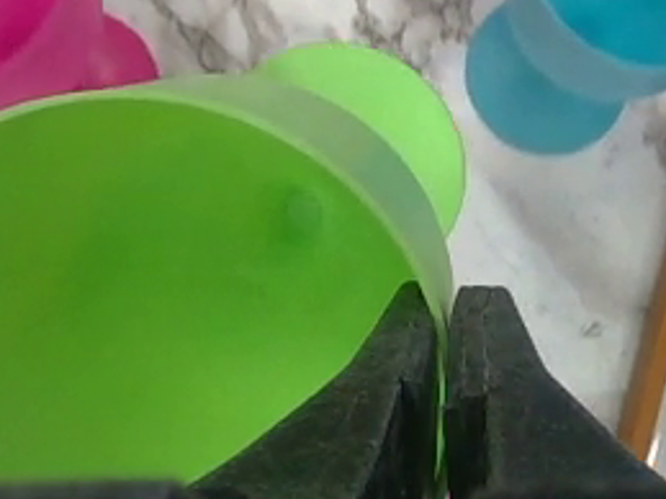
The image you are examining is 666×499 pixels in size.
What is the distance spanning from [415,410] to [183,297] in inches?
3.97

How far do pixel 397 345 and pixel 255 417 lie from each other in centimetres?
8.1

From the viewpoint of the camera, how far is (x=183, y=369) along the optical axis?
19.1cm

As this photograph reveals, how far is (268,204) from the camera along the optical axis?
0.635 feet

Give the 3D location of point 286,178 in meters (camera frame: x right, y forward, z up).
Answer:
(-0.008, 0.190, 0.013)

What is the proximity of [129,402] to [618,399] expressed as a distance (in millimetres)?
296

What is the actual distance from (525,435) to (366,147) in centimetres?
7.3

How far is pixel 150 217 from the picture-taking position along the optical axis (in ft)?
0.602

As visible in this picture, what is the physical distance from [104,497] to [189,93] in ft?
0.354

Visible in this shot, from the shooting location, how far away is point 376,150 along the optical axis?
0.519 ft

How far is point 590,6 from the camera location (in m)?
0.366

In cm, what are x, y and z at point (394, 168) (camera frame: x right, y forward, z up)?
(1.0, 15.8, 1.3)

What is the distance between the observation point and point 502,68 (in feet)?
1.438

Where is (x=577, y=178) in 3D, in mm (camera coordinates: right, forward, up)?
(108, 439, 31)

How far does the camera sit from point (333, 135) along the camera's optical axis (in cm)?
14.8

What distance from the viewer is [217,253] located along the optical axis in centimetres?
19.3

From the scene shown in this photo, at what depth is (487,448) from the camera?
0.284 feet
